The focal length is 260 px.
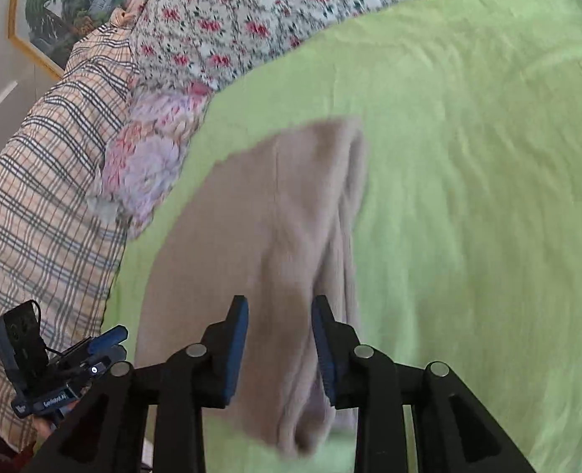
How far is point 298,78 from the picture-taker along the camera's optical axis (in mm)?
374

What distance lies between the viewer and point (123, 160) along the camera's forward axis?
52.9 centimetres

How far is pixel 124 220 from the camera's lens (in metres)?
0.57

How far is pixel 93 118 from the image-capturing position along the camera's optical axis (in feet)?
1.61

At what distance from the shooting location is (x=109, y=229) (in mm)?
547

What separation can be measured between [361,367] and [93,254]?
64.7 cm

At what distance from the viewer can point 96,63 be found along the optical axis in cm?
45.2

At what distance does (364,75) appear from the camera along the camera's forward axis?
0.29m

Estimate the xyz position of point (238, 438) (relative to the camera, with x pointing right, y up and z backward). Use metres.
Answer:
(-0.040, -0.162, -0.156)

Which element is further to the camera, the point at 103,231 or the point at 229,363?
the point at 103,231

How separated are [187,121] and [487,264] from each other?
67.2 centimetres

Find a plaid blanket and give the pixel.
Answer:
[30,211]

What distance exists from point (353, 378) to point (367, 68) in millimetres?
362

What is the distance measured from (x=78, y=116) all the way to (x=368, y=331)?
2.527 ft

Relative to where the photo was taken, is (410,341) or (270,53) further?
(270,53)

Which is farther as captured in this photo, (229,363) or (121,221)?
(121,221)

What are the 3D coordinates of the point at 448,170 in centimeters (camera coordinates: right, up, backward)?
(13.1, 5.5, -17.9)

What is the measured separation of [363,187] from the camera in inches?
8.49
